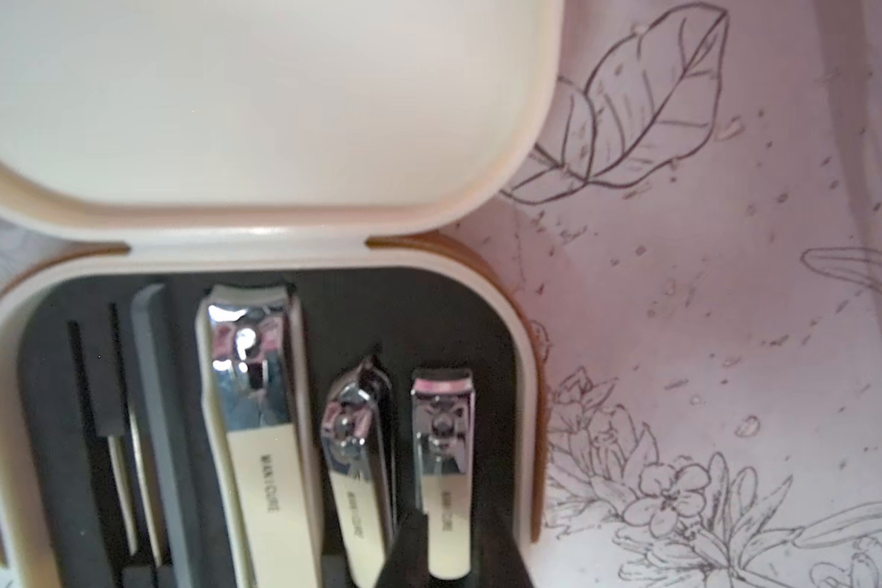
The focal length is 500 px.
What translation, sideways and vertical only, points the jaws at the cream case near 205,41? Answer in inches. A rough figure will do. Write numbers in words.
Two inches to the left, three inches up.
Please estimate the fingertips' distance from the small clipper near 442,392. Answer in inches. A rough figure will do. Write numbers in words.
One inch.
Along the viewing direction, how far away is the cream case? Answer in inches. A rough figure will do. Write numbers in words.
Three inches.
